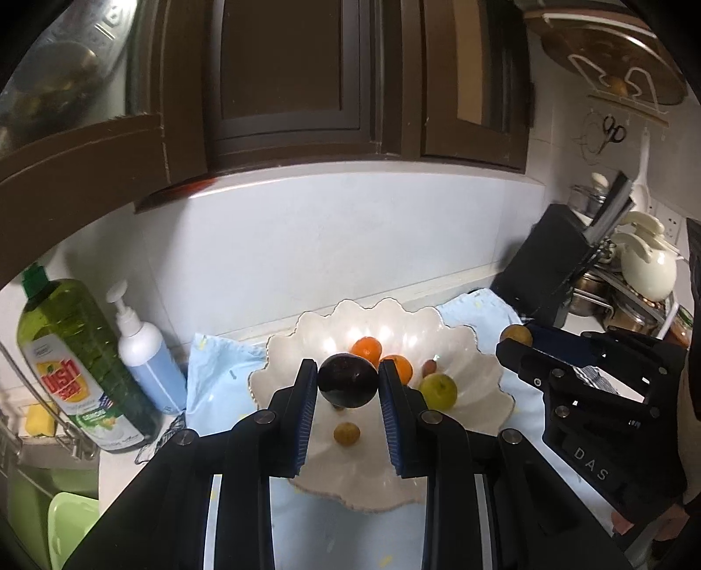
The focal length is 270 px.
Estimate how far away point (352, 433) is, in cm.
25.8
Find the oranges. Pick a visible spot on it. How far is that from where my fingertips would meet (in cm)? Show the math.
Where the fingertips would meet: pixel (346, 368), depth ≈ 13.1 cm
Oranges: pixel (367, 347), depth ≈ 33.9 cm
Ahead = object depth − fingertip depth = 33.9 − 13.1 = 20.8 cm
Right of the fingertips ≈ 2.6 cm
Down from the fingertips ≈ 2.9 cm
Total distance = √(ahead² + right² + down²) = √(20.8² + 2.6² + 2.9²) = 21.2 cm
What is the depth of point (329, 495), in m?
0.173
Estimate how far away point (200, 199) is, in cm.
24.0
